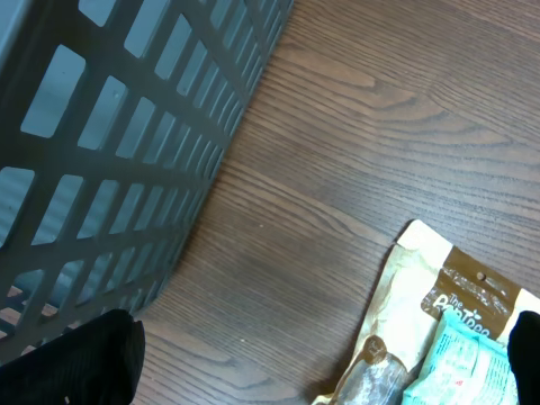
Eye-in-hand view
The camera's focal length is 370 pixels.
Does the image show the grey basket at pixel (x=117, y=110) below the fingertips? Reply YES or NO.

NO

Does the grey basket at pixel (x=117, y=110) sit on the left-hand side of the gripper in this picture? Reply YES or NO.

YES

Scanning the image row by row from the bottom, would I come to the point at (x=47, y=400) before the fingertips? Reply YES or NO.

YES

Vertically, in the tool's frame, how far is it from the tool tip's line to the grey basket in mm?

up: 42 millimeters

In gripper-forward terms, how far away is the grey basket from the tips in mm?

~73 millimeters

